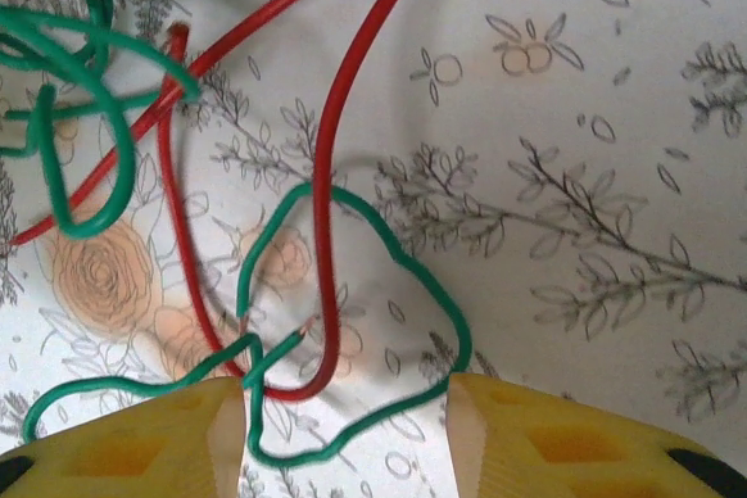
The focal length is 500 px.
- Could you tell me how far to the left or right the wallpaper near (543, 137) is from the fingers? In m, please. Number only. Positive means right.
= 0.037
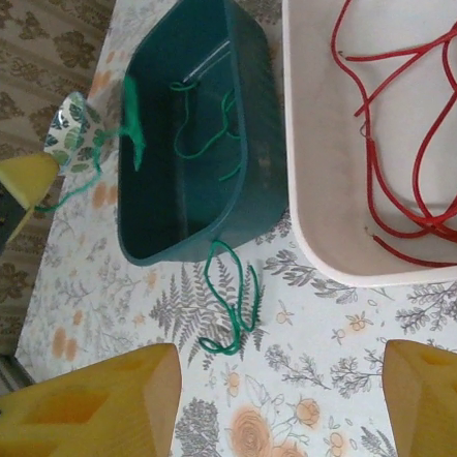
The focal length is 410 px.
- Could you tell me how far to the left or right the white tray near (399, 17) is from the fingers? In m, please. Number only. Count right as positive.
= 0.088
